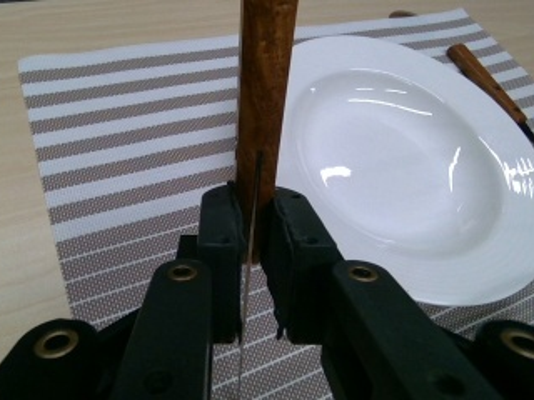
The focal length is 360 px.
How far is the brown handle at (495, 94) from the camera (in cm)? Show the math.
Real size ≈ 9.5 cm
Opposite edges: (453, 46), (520, 122)
Apparent size = √((520 - 453)² + (122 - 46)²) = 101 px
Distance = focal length × real size / apparent size = 360 × 9.5 / 101 = 33.9 cm
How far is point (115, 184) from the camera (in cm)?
23.0
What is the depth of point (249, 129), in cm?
8.7
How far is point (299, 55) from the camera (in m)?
0.265
